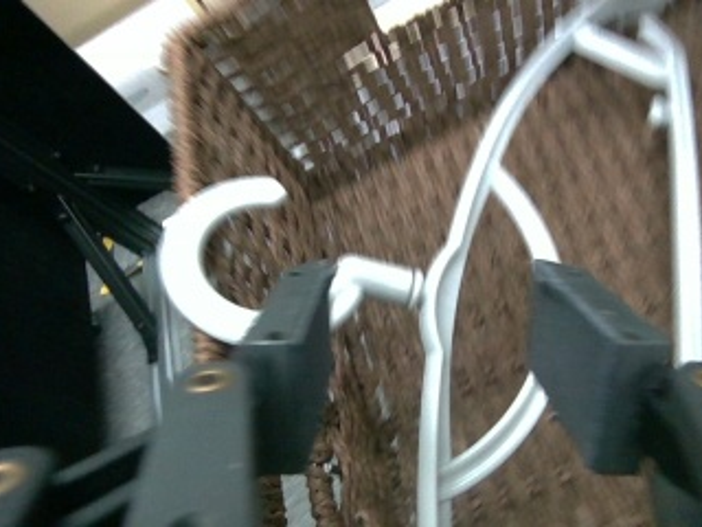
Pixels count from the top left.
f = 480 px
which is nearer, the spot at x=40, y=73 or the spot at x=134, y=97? spot at x=40, y=73
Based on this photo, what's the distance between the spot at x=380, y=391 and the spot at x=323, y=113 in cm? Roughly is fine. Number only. 15
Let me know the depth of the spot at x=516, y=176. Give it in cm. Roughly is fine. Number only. 24
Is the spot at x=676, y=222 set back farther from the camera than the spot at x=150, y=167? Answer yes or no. no
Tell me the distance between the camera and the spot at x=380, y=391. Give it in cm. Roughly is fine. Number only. 22
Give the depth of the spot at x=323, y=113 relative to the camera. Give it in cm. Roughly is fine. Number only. 27
